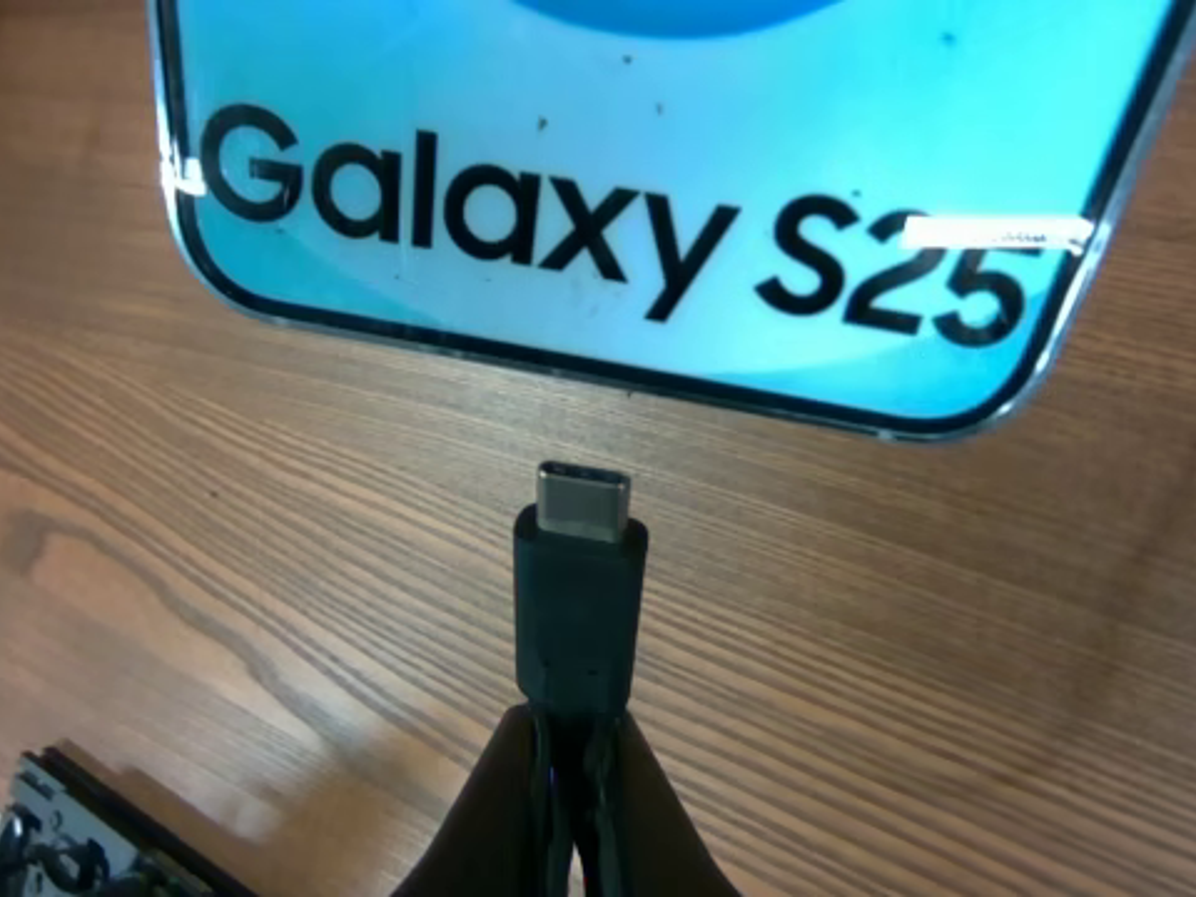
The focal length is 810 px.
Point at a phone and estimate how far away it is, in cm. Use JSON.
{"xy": [651, 150], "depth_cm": 5.7}
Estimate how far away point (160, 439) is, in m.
0.488
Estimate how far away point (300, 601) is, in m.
0.427
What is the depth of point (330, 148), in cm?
6.2
